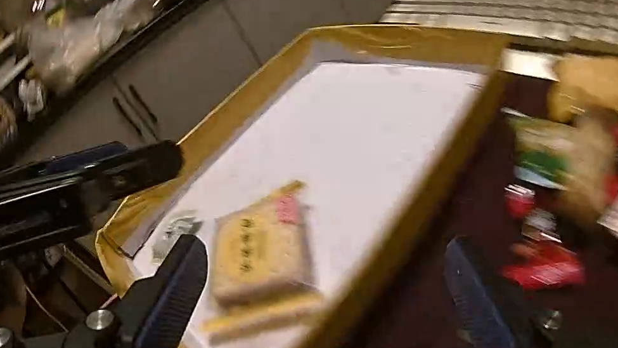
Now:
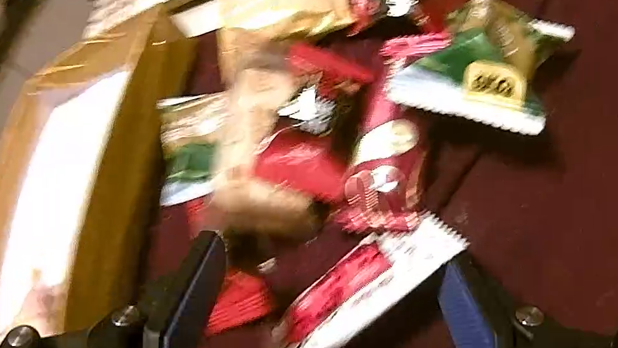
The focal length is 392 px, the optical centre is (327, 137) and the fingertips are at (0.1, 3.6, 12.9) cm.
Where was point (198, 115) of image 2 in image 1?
[547, 132]
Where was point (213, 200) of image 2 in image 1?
[561, 195]
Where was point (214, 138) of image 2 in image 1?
[564, 153]
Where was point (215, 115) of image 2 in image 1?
[563, 138]
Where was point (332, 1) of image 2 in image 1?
out of view
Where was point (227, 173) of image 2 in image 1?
[573, 181]
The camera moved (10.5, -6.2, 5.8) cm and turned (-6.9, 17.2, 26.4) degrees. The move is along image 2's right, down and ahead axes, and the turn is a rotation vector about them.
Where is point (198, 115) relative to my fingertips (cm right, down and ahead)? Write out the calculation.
Same point in image 1: (547, 132)
Lens distortion: too large to triangulate
Estimated depth ≈ 17.0 cm
Right of the camera ≈ -5.8 cm
Down from the camera ≈ -1.0 cm
From the fingertips = (right, down, depth) - fingertips = (-5.8, -1.0, 17.0) - (0.1, 3.6, 12.9) = (-5.9, -4.6, 4.1) cm
Is that point where the fingertips would close? no
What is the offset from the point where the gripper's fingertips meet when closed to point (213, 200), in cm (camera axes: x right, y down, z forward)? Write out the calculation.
Same point in image 1: (561, 195)
Lens distortion: too large to triangulate
Estimated depth ≈ 14.0 cm
Right of the camera = (x - centre x) * depth / focal length = (213 - 327) * 14.0 / 392 = -4.1 cm
Down from the camera = (y - centre y) * depth / focal length = (200 - 137) * 14.0 / 392 = 2.2 cm
From the fingertips = (right, down, depth) - fingertips = (-4.1, 2.2, 14.0) - (0.1, 3.6, 12.9) = (-4.2, -1.4, 1.1) cm
Is that point where the fingertips would close? maybe
